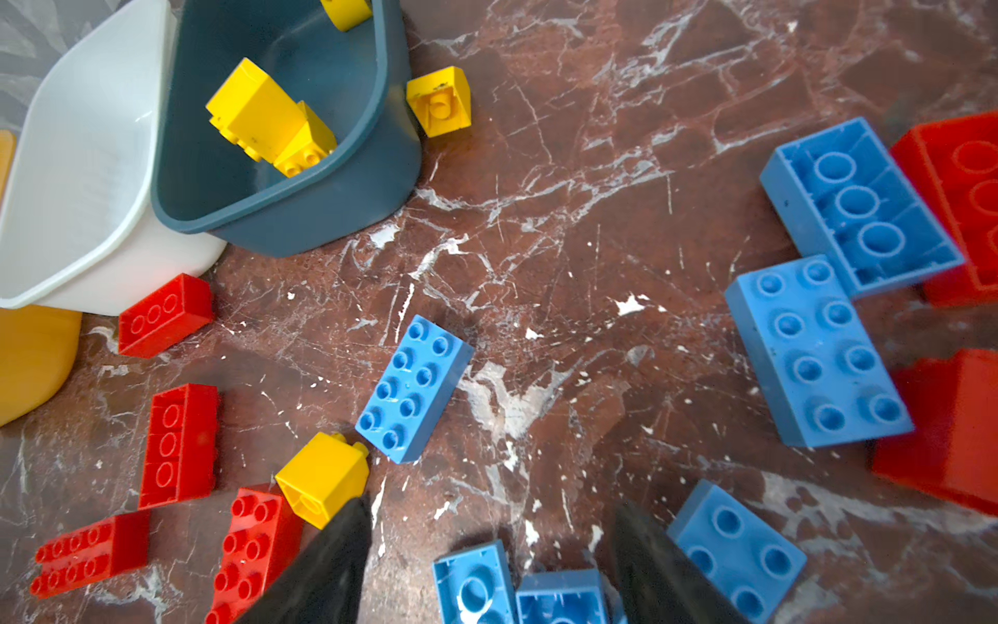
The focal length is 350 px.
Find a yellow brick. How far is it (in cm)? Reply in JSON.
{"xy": [258, 118], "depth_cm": 21.7}
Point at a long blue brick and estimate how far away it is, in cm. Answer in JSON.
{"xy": [826, 384], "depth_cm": 12.7}
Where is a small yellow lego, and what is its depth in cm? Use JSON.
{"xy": [438, 94], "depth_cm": 21.8}
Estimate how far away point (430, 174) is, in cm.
23.5
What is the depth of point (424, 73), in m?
0.262
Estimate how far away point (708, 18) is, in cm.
20.2
